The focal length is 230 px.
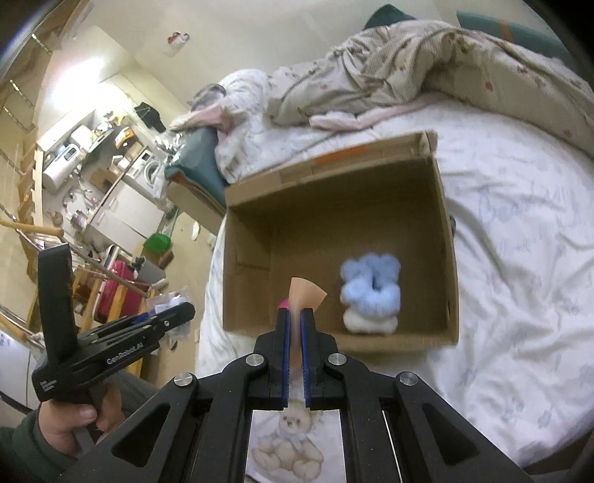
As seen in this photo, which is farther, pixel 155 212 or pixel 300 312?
pixel 155 212

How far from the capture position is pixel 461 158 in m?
0.31

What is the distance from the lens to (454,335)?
15.6 centimetres

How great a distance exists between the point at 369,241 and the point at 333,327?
12.9 centimetres

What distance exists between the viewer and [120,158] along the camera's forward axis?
196.2 cm

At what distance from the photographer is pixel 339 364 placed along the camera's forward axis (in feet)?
0.24

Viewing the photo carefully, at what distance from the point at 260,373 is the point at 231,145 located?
2.357 feet

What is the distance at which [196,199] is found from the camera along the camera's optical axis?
0.95m

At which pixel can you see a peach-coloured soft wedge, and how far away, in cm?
(306,292), 12.4 cm

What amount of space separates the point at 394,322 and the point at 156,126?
3551 millimetres

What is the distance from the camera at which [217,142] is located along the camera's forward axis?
0.68m

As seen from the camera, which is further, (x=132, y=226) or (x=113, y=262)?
(x=132, y=226)

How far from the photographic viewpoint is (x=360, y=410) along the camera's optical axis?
0.168 feet

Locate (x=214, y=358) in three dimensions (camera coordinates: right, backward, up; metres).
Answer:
(-0.155, -0.386, -0.192)

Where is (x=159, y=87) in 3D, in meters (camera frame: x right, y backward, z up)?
(-2.037, -2.231, 2.544)

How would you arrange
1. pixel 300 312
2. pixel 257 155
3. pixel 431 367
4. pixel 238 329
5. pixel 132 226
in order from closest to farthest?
pixel 300 312 → pixel 431 367 → pixel 238 329 → pixel 257 155 → pixel 132 226

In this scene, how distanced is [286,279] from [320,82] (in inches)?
25.16

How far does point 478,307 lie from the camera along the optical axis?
0.21m
